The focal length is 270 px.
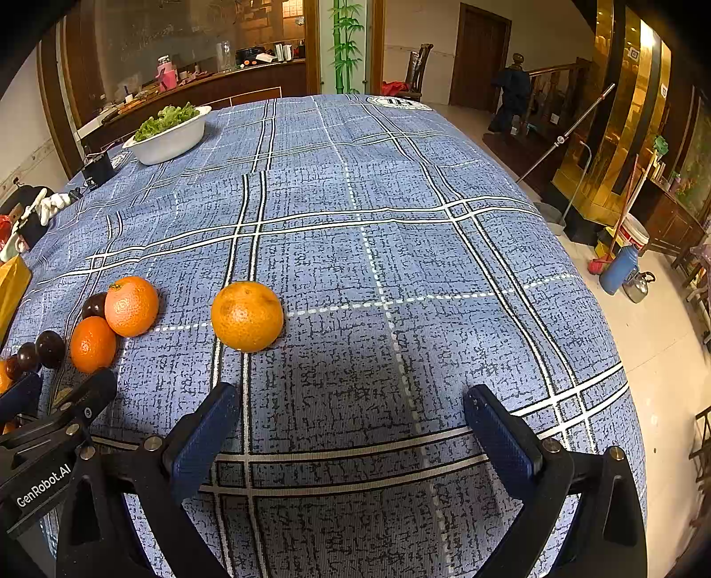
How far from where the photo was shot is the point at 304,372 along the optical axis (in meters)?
0.119

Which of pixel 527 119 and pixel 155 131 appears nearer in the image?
pixel 155 131

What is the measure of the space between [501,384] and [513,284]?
6.8cm

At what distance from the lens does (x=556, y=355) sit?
0.113 m

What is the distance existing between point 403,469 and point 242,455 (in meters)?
0.066

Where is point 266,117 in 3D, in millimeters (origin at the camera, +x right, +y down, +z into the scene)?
(-139, -313, 355)

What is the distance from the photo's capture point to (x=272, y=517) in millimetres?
80

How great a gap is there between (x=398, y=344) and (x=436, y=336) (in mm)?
19

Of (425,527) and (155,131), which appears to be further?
(155,131)

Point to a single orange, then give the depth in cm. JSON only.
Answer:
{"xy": [247, 316], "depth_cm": 10.7}

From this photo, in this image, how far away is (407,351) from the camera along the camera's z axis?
12.4 cm

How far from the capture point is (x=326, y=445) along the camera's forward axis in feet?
0.327

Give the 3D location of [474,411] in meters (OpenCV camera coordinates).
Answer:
(0.049, 0.042, 0.095)

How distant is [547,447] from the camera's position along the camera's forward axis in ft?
0.193

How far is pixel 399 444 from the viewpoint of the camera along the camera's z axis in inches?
3.90

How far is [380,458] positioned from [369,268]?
0.102 meters

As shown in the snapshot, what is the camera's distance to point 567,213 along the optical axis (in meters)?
1.335

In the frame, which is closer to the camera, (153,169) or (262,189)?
(262,189)
